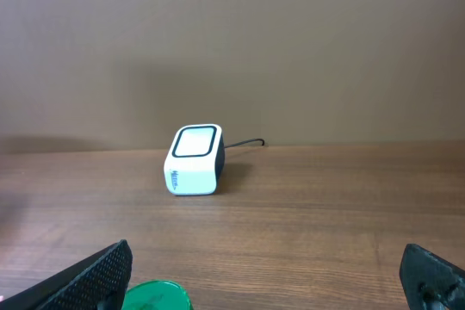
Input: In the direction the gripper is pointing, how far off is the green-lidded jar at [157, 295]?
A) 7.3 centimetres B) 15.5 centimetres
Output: A
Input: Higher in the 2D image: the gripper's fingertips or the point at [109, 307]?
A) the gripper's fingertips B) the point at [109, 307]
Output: A
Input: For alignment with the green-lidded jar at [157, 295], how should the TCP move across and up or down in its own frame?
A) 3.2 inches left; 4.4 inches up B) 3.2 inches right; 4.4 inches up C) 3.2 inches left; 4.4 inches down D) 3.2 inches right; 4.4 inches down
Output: C
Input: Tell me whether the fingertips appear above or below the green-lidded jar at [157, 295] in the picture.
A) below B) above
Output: B
